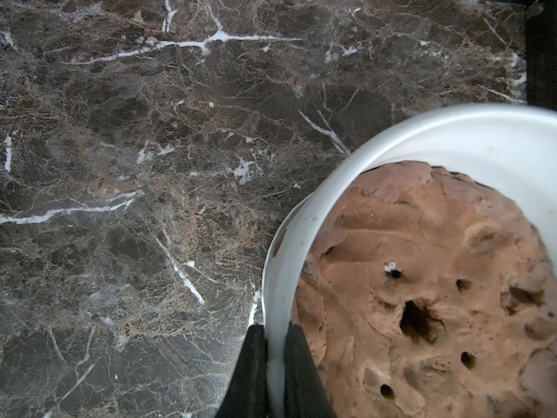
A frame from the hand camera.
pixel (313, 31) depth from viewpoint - 11.4 in
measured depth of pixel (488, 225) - 5.4 in
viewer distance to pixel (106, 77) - 10.7 in
